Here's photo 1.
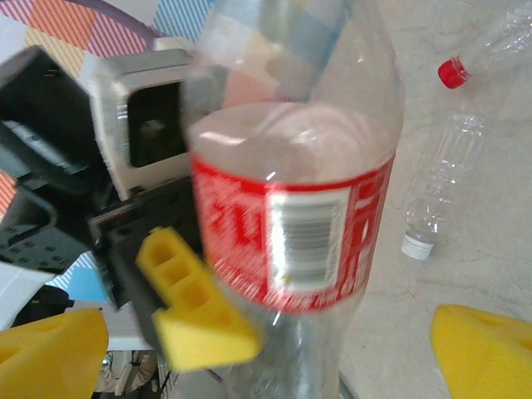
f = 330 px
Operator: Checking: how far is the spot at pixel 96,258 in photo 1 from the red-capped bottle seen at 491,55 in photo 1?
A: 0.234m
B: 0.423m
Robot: B: 0.423m
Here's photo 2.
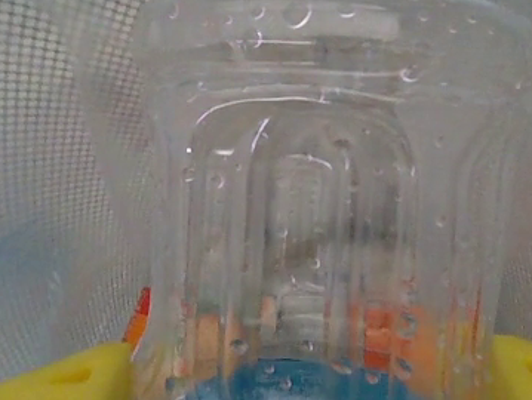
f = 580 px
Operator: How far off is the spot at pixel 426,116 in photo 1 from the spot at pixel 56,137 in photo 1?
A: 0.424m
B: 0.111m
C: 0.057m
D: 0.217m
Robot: A: 0.424m
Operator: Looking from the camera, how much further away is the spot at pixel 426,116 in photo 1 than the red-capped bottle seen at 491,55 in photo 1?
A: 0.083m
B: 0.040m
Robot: A: 0.083m
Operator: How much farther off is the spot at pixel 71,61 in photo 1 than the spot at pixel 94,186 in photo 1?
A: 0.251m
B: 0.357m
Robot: B: 0.357m
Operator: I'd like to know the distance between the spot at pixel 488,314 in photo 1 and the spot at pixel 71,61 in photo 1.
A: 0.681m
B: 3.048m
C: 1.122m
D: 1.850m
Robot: A: 0.681m
